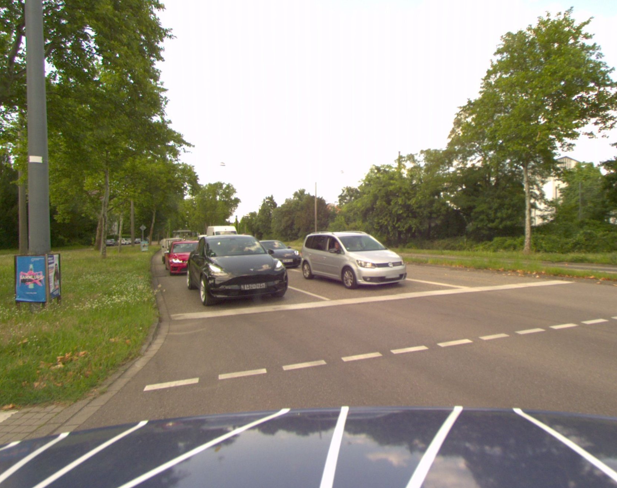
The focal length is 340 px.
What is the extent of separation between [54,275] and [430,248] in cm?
2770

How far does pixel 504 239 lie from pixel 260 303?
73.9 ft

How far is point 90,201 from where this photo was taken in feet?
109

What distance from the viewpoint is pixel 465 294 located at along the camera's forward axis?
333 inches

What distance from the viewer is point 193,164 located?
39822 mm

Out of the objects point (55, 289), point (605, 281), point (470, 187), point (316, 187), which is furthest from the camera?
point (316, 187)

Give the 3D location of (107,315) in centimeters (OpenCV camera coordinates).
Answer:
(-348, 125, 638)

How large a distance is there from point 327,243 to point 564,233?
22.8m

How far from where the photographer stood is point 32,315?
6.91 metres

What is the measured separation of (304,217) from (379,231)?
3080 cm

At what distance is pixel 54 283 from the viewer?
7.50m

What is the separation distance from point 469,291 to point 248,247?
6375 millimetres

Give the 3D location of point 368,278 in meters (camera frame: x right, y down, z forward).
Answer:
(1.65, 0.90, 8.72)

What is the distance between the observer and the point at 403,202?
3031 centimetres

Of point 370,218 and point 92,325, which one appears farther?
point 370,218

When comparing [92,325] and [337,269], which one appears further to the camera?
[337,269]

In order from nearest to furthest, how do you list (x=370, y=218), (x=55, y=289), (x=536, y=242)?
(x=55, y=289)
(x=536, y=242)
(x=370, y=218)

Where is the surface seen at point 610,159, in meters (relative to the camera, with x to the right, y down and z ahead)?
(24.23, -6.74, 24.11)

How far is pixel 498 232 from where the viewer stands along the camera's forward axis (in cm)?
2594

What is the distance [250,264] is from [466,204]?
72.1ft

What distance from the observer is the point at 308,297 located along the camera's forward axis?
901 cm

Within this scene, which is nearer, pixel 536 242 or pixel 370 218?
pixel 536 242

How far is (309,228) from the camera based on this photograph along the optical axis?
65296 mm
